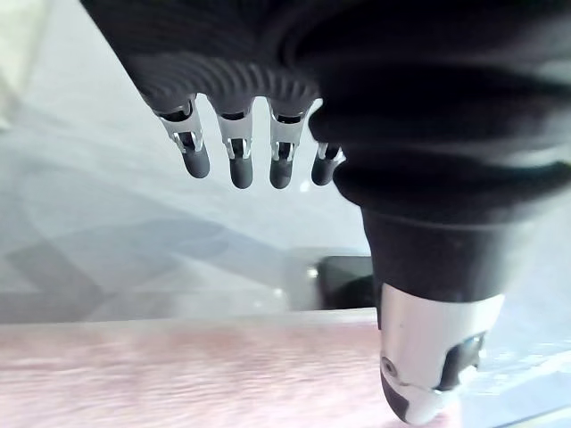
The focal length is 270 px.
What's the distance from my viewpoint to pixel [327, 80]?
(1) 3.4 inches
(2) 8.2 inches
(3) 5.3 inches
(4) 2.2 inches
4
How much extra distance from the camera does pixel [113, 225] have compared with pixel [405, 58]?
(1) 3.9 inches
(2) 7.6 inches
1
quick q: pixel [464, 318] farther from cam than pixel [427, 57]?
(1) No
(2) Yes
2
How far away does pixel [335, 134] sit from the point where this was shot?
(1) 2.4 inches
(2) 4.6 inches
1
